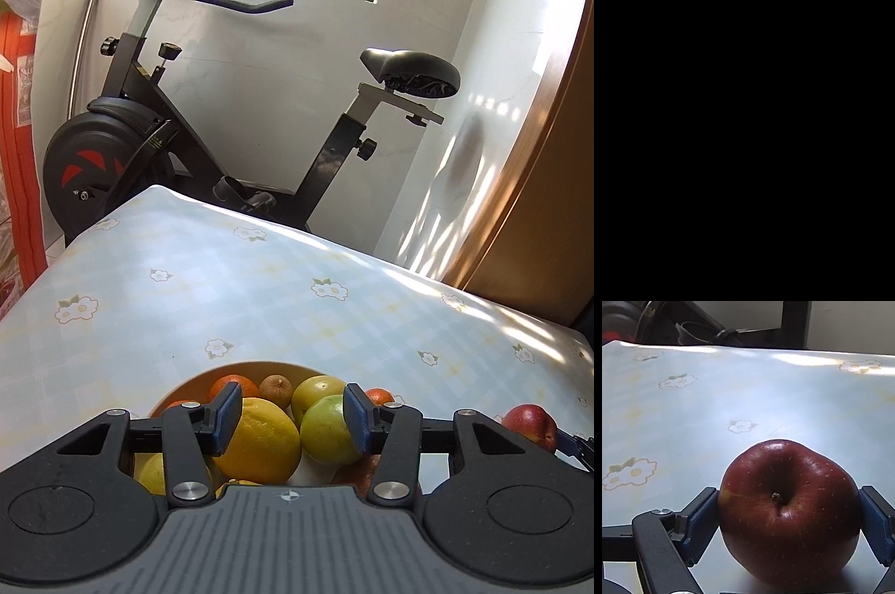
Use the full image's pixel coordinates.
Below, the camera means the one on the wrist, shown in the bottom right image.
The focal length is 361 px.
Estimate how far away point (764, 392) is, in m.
0.342
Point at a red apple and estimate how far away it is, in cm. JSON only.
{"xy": [788, 514], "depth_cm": 11.9}
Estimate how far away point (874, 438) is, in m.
0.256
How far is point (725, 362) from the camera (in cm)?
43.1
